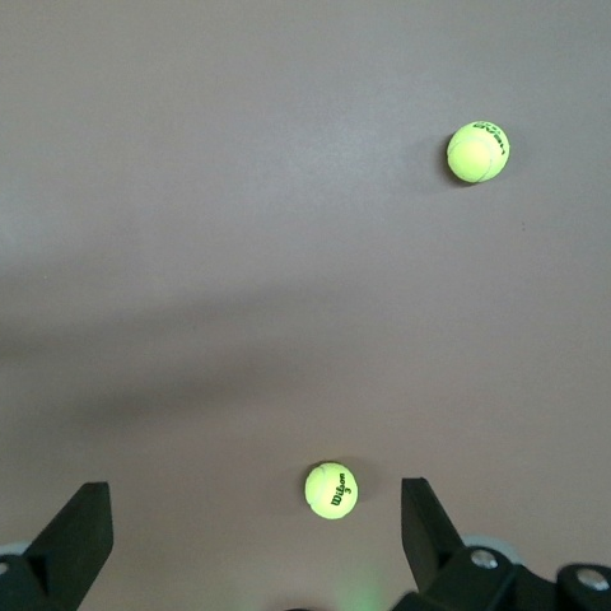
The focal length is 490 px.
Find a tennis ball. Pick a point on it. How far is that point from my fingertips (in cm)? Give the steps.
Where the fingertips would meet: pixel (257, 486), depth ≈ 16.4 cm
Tennis ball: pixel (480, 145), depth ≈ 53.8 cm
Ahead = object depth − fingertip depth = 53.8 − 16.4 = 37.4 cm
Right of the fingertips ≈ 22.1 cm
Down from the fingertips ≈ -23.7 cm
Distance = √(ahead² + right² + down²) = √(37.4² + 22.1² + (-23.7)²) = 49.5 cm
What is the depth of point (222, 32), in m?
0.571
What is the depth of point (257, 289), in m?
0.627
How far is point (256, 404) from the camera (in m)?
0.655
